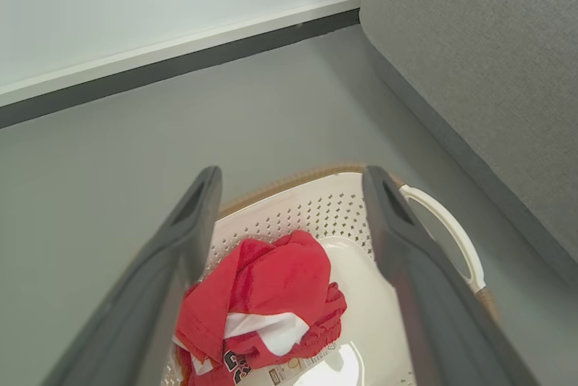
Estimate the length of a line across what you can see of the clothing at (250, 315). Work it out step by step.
Real size ≈ 11.5 cm
Endpoints: (221, 260), (276, 365)
Size in pixels = sqrt((276 - 221)^2 + (365 - 260)^2) = 119 px
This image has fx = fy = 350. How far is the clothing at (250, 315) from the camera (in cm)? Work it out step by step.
Distance from the camera = focal length * real size / size in pixels = 350 * 11.5 / 119 = 33.8 cm
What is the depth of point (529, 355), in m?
0.416
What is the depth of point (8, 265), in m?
0.430
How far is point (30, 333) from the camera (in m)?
0.392
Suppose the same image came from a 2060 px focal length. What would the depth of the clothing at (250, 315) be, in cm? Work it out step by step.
Distance from the camera = focal length * real size / size in pixels = 2060 * 11.5 / 119 = 199.1 cm
